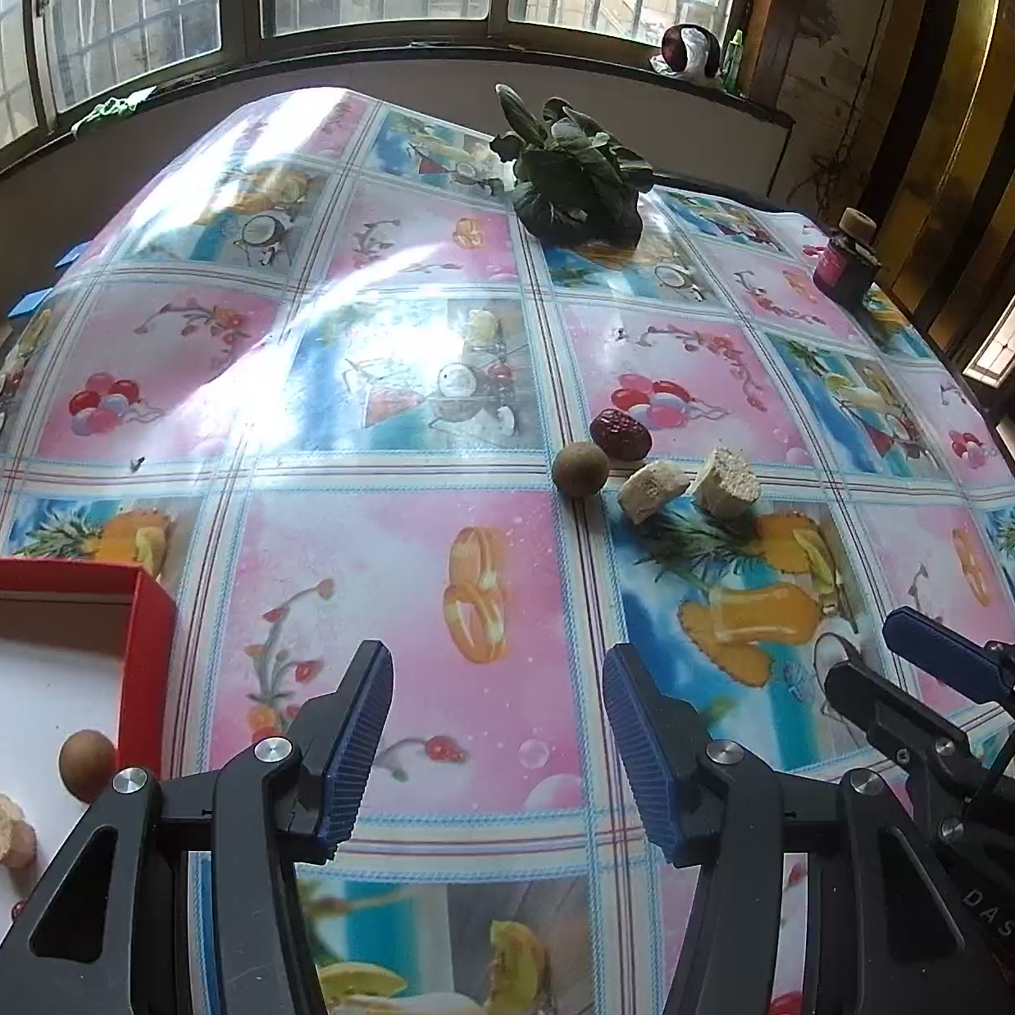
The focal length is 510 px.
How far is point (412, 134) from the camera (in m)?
0.364
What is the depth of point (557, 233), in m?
0.335
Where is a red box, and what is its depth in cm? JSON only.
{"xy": [152, 648], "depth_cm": 14.4}
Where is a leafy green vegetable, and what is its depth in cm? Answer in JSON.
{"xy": [576, 176], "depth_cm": 31.4}
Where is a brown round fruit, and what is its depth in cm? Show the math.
Position in the image: (580, 467)
Edge pixels: (551, 471), (609, 471)
Size in pixels = 609 − 551 = 58 px
Real size ≈ 2.3 cm
Depth = focal length × real size / size in pixels = 510 × 2.3 / 58 = 20.2 cm
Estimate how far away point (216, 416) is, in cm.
22.2
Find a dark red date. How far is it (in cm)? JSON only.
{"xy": [619, 433], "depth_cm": 21.0}
